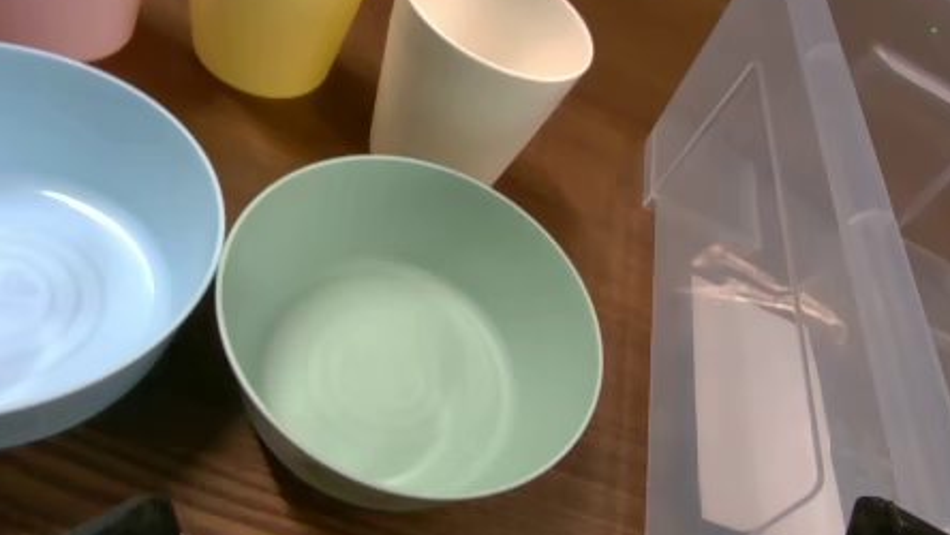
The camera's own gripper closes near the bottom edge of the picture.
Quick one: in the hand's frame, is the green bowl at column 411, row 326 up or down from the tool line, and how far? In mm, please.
The up/down offset of the green bowl at column 411, row 326 from the tool axis, in the gripper frame, is 52 millimetres down.
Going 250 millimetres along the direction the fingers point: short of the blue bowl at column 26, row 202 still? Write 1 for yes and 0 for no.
0
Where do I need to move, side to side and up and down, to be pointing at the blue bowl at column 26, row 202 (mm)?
Shift it 155 millimetres to the left and 0 millimetres up.
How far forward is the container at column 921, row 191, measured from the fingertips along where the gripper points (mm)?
329 millimetres or so.
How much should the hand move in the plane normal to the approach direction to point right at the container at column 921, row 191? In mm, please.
Aligning the claw with the container at column 921, row 191 in the end effector's frame takes 242 millimetres to the right and 59 millimetres down.
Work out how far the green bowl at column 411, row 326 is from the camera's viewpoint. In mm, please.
253 millimetres or so.
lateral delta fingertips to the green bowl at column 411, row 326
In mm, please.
Best guess: 38 millimetres to the left.
